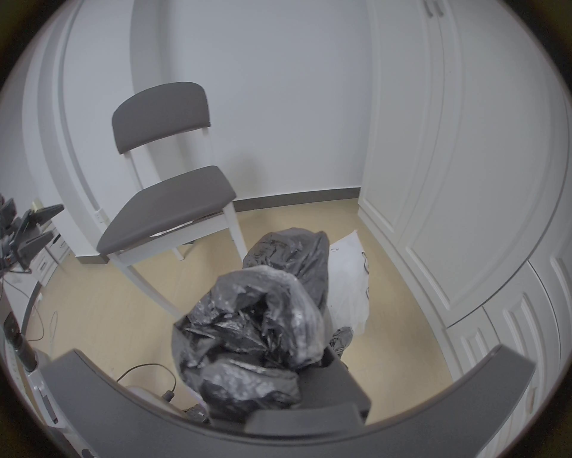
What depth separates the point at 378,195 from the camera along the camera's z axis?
2.291 feet

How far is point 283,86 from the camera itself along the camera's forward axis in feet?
2.086

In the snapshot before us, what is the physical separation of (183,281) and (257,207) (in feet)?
2.211

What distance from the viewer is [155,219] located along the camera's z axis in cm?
28.2

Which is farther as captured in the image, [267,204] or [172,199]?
[267,204]

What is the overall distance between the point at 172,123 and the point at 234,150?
0.440 meters

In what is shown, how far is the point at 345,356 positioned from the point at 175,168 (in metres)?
1.165

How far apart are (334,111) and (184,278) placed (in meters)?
1.215

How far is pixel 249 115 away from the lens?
717mm

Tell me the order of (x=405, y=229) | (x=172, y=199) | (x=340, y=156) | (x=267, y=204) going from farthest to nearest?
(x=267, y=204)
(x=340, y=156)
(x=405, y=229)
(x=172, y=199)

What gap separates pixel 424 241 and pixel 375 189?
370 mm

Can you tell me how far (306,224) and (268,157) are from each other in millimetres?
470

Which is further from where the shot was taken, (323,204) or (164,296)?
(323,204)

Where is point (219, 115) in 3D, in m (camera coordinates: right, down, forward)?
(-0.367, -0.623, 0.692)

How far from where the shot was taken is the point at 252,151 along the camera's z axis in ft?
2.799

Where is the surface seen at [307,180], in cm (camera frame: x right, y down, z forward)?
(14.4, -32.8, 101.6)

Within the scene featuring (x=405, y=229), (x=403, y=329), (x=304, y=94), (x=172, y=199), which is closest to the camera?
(x=172, y=199)

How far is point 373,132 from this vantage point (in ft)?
2.020

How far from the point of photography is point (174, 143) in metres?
0.699

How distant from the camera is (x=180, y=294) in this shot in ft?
1.945

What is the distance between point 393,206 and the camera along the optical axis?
0.597 m

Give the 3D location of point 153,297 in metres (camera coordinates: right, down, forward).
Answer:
(-0.420, 0.216, 0.371)

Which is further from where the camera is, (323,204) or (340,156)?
(323,204)
